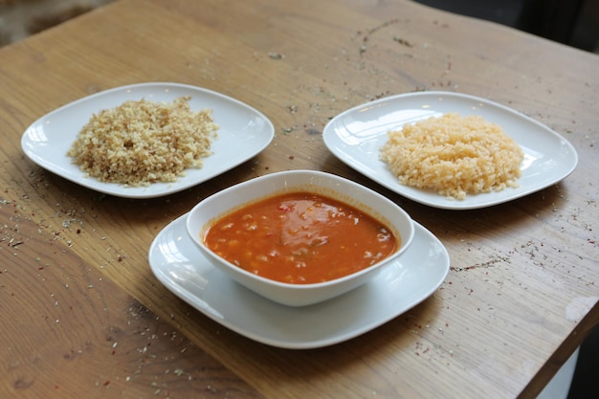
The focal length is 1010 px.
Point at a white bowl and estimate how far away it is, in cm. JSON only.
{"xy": [291, 186], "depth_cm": 77.0}
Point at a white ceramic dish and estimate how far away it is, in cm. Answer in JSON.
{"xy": [304, 319], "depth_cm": 68.8}
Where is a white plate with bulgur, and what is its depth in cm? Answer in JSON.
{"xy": [432, 109], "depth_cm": 91.8}
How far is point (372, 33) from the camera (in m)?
1.079
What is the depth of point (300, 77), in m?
0.989
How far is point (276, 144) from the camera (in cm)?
88.6
